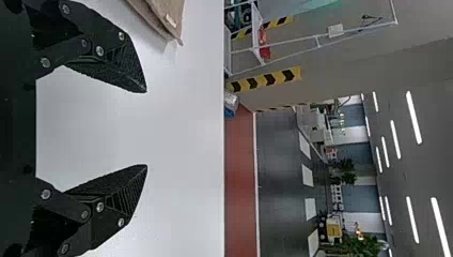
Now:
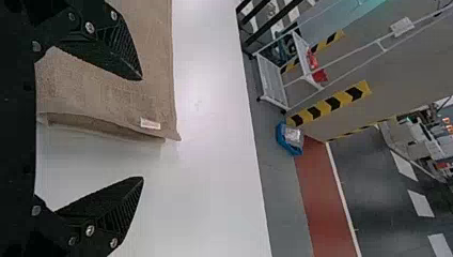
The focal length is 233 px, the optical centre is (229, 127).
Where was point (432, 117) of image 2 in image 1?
[334, 111]
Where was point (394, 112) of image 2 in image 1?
[311, 99]
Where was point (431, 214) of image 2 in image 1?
[311, 185]
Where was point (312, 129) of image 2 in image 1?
[246, 97]
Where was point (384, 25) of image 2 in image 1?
[324, 24]
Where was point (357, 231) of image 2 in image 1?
[259, 188]
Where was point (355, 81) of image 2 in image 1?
[291, 65]
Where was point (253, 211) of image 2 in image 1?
[217, 137]
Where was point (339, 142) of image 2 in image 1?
[263, 115]
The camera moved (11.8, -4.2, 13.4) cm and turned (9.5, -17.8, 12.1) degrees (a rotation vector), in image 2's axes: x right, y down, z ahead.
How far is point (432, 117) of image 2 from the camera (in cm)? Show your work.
In image 1: (334, 111)
Lens distortion: small
With the camera's turn undone = (334, 111) rotated by (-9.5, 17.8, -12.1) degrees = (434, 115)
Disparity in x = 434 - 432 = 2 px, too small to triangulate
Depth by eye ~ 864.0 cm
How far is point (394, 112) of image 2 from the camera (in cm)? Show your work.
In image 1: (311, 99)
Lens distortion: small
With the camera's turn undone = (311, 99) rotated by (-9.5, 17.8, -12.1) degrees = (398, 109)
Disparity in x = 398 - 394 = 4 px, too small to triangulate
Depth by eye ~ 225.2 cm
